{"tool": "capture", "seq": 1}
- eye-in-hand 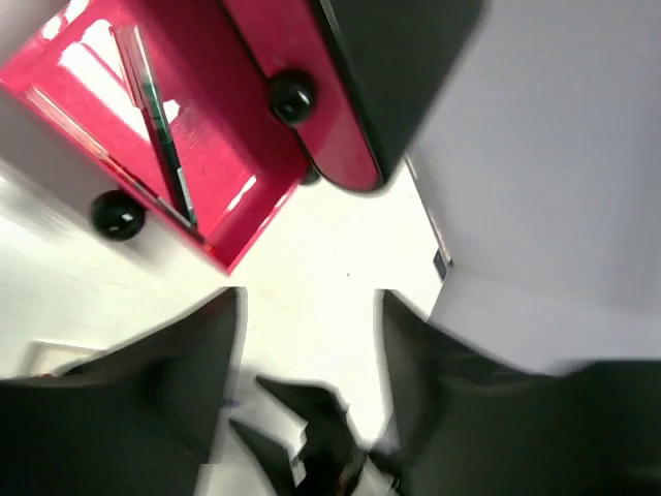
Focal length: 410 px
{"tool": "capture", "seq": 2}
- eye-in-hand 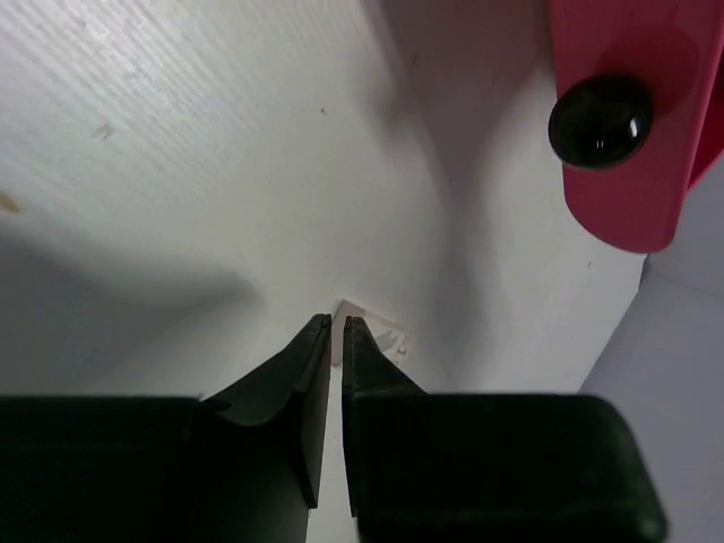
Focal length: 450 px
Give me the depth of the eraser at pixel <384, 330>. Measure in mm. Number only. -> 224
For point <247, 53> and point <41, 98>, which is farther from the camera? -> point <247, 53>
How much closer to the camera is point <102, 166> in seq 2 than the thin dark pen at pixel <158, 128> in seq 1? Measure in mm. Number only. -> 133
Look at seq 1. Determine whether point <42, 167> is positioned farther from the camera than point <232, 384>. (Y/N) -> N
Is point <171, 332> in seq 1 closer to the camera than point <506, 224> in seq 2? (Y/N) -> Y
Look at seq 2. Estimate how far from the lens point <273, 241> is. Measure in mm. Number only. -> 171
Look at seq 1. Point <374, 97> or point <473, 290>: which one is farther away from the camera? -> point <473, 290>
